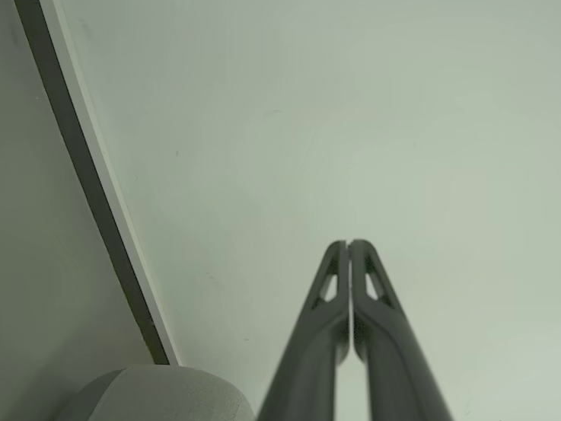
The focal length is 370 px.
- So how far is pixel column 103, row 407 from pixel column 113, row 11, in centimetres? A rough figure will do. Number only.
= 62
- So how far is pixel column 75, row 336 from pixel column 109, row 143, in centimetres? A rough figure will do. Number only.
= 37
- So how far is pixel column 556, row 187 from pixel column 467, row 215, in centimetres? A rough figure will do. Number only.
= 16
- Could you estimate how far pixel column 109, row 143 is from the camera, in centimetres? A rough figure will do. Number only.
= 70
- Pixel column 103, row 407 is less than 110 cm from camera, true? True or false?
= True.
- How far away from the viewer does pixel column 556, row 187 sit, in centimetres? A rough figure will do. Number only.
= 59
